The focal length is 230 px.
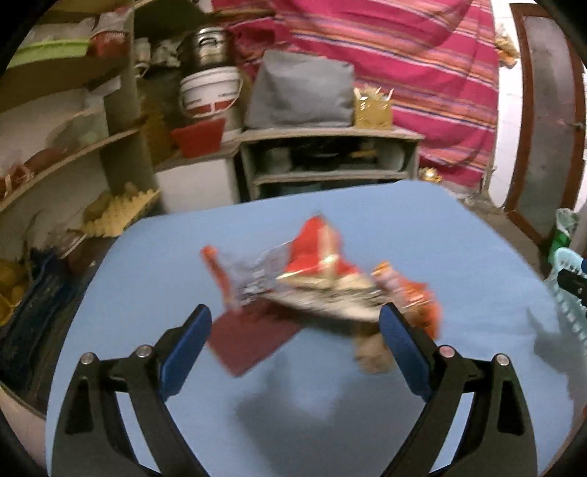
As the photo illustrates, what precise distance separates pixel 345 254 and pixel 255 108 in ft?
3.009

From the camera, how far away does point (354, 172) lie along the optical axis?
0.925 meters

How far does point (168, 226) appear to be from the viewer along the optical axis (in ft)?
1.256

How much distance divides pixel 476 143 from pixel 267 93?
143.3cm

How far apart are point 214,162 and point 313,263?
2.300 ft

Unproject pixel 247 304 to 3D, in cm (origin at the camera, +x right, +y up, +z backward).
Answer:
(-4.3, -5.8, -19.8)

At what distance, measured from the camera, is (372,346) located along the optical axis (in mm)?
147

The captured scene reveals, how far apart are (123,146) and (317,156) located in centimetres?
80.4

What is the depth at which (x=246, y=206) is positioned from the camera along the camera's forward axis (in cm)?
39.8

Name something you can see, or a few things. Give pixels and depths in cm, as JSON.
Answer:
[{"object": "blue table", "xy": [459, 257], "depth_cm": 25.9}, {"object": "wrappers", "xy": [312, 283], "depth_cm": 17.8}]

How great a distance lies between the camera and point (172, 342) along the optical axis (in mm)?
73

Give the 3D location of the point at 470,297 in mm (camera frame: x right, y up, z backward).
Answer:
(210, -67, -202)

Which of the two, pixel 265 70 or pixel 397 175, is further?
pixel 397 175

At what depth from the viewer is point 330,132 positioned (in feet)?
2.592

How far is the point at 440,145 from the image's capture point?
3.743 ft

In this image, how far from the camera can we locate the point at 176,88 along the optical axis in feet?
2.687

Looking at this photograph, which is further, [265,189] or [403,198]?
[265,189]

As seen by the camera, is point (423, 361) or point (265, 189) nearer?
point (423, 361)
